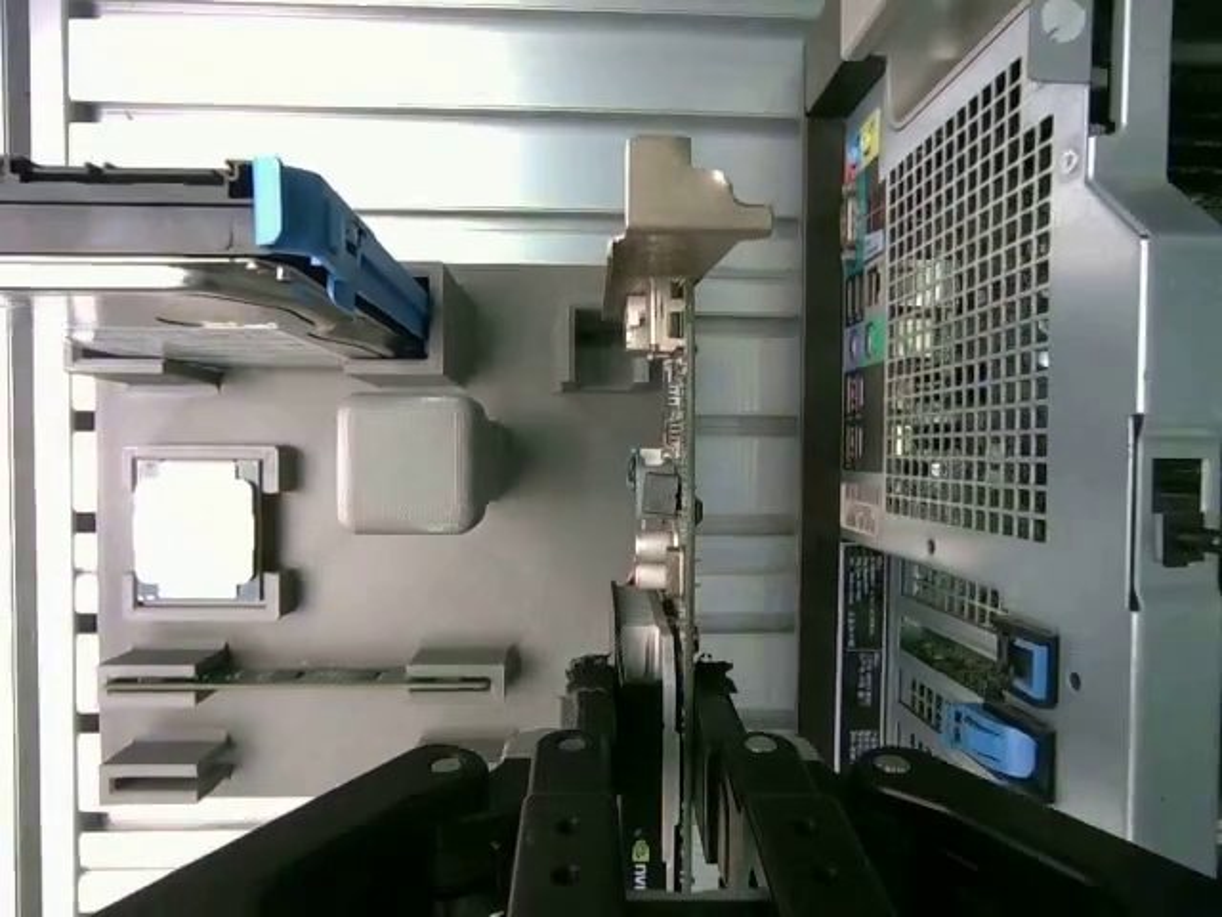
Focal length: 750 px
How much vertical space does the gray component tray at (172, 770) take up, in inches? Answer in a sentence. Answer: It stands 1.2 inches high.
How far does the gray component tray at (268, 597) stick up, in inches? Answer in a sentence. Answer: It's 0.8 inches tall.
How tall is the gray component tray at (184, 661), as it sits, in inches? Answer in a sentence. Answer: It's 1.3 inches tall.
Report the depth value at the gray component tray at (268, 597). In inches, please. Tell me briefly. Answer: Looks like 11.0 inches.
